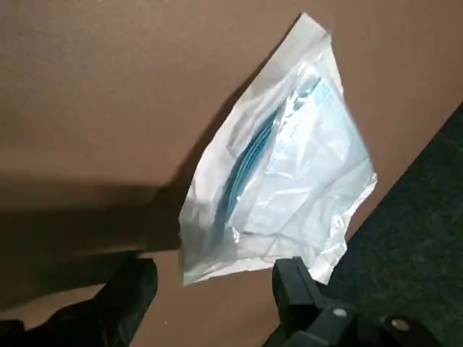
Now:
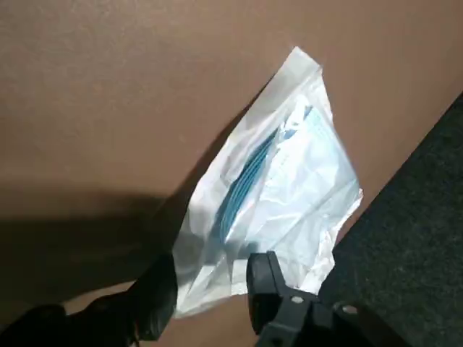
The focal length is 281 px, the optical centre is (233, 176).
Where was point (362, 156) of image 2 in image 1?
[377, 141]
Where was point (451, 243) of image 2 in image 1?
out of view
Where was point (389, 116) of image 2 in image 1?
[405, 99]
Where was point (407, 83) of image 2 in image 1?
[423, 64]
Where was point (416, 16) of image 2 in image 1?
out of view
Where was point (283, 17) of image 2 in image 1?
out of view
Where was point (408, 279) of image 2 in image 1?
[428, 269]
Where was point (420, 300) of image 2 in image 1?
[441, 290]
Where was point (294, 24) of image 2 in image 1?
out of view
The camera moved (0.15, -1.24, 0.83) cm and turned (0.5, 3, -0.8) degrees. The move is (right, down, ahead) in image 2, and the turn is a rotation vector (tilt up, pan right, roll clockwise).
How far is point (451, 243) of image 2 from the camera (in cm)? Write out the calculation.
Same point in image 1: out of view, so can't triangulate
Estimated depth ≈ 48.4 cm
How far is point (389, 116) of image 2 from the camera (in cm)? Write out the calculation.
Same point in image 1: (405, 99)
Lens distortion: small
With the camera's turn undone = (405, 99) rotated by (-0.5, -3, 0.8) degrees = (386, 106)
Parallax in y = 106 - 116 = -10 px
Pixels from centre = 106 - 176 = -70 px
Depth = (focal length · move down - pixels from centre · move ahead) / parallax = (281 · (-1.24) - (-70) · 0.83) / (-10) = (-348.44 - (-58.1)) / (-10) = -290.34 / (-10) = 29.0 cm
